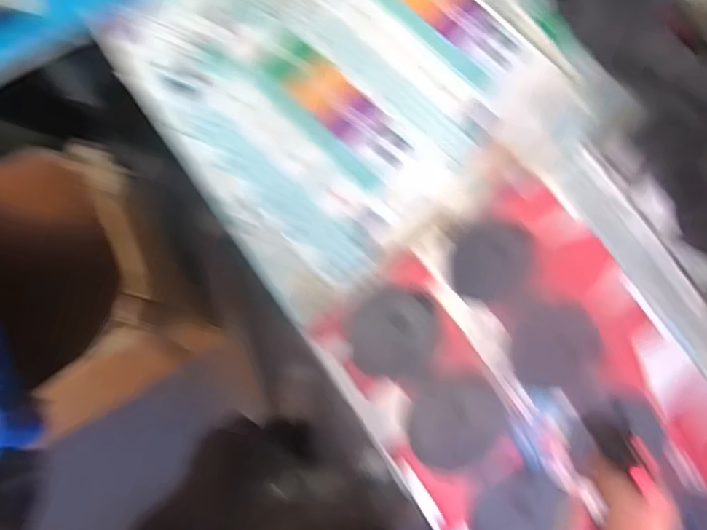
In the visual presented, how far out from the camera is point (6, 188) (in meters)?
1.03

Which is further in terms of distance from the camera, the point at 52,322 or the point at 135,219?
the point at 135,219

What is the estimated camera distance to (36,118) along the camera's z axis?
1512 mm

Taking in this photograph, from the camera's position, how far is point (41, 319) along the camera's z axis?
1128mm

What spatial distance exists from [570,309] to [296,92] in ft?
1.81

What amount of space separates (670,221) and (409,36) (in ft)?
1.74

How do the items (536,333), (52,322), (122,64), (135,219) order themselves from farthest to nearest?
(135,219) > (52,322) > (122,64) > (536,333)

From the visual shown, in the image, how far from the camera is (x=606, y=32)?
863 mm

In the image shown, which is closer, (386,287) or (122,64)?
(386,287)

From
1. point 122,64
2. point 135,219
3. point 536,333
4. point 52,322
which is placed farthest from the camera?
point 135,219

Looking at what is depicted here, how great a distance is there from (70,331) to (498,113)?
0.97 m

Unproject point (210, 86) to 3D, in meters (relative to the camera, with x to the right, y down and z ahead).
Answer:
(-0.237, -0.297, 0.890)

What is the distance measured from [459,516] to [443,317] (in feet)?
0.93

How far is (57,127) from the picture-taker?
1564 millimetres

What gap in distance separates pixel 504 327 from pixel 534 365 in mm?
71

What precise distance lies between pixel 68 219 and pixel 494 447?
0.92 meters

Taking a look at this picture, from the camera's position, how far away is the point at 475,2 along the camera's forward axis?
3.052ft

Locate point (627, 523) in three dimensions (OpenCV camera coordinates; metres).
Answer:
(0.266, 0.249, 0.506)

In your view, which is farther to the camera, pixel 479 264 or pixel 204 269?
pixel 204 269

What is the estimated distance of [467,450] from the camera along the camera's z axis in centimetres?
76.4

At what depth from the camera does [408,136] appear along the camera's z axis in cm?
87.4

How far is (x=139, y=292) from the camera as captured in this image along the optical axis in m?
1.01

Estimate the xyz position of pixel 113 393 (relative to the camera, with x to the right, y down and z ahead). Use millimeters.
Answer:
(-442, 238, 996)
